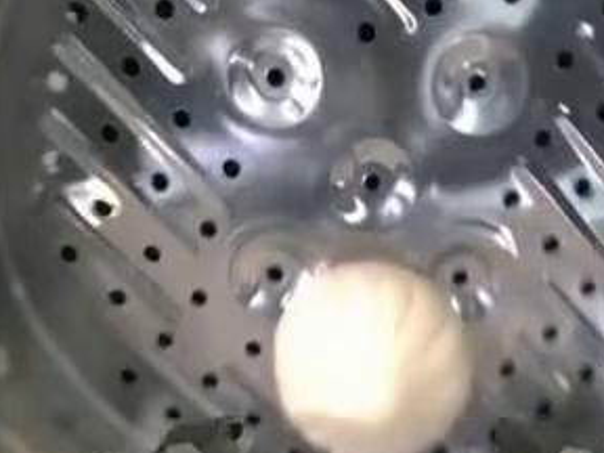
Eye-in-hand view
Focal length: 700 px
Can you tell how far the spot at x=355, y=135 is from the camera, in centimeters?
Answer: about 25.5 centimeters
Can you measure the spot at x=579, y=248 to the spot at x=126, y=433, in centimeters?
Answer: about 19.3 centimeters
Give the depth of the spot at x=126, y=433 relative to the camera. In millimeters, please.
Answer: about 280 millimeters
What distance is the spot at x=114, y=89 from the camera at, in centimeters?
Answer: about 25.3 centimeters
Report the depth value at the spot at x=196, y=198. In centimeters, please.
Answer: about 26.3 centimeters
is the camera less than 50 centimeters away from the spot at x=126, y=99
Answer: yes
